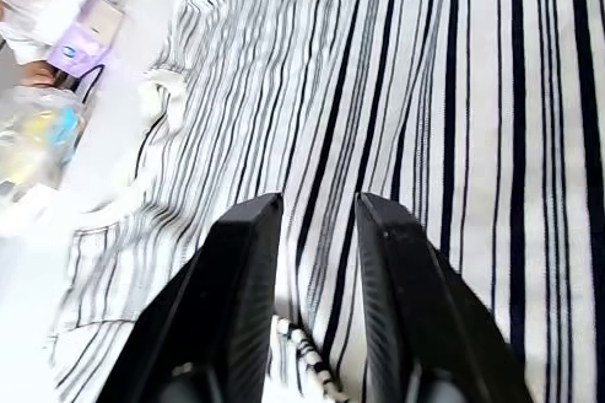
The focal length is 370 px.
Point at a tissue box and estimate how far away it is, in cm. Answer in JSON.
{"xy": [80, 49], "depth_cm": 67.1}
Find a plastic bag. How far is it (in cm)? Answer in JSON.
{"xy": [1, 155], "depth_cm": 48.1}
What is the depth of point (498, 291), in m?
0.110
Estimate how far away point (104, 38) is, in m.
0.667
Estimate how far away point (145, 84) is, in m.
0.390
